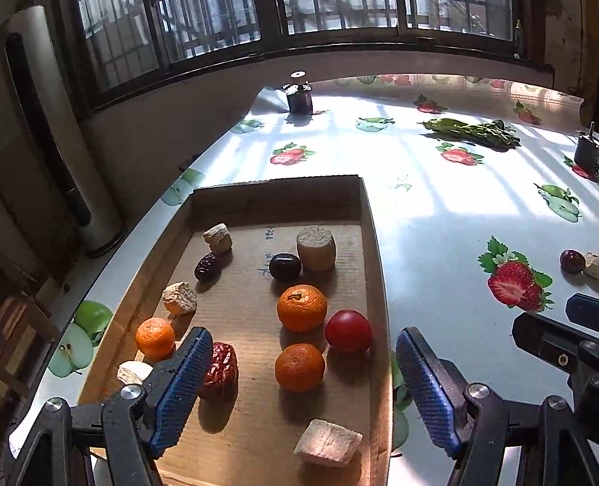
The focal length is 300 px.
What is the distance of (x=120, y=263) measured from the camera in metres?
0.283

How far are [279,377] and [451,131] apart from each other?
1.648 feet

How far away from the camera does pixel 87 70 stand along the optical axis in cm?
133.5

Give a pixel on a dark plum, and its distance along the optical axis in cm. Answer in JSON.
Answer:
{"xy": [285, 266], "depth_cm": 24.5}

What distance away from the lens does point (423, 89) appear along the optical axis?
1.955ft

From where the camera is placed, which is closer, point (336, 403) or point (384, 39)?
point (336, 403)

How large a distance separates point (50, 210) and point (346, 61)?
1.934 meters

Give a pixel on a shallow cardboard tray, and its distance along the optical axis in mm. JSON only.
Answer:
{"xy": [377, 264], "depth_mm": 216}

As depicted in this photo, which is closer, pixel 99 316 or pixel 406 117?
pixel 99 316

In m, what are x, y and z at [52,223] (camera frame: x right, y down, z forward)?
(-1.628, -0.144, 1.455)

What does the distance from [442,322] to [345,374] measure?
8.4 cm

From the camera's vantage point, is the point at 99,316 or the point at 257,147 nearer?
the point at 99,316

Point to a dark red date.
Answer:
(571, 260)

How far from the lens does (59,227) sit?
1525 millimetres

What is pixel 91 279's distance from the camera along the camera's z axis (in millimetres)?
1511

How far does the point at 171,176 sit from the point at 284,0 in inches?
46.85

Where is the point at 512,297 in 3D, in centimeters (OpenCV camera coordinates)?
(18.1, 4.5, 20.3)

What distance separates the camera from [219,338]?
0.719ft

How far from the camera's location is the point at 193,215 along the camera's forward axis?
34.0cm

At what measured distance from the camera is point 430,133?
472mm

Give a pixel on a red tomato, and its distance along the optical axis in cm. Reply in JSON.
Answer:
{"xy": [348, 331], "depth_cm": 18.3}
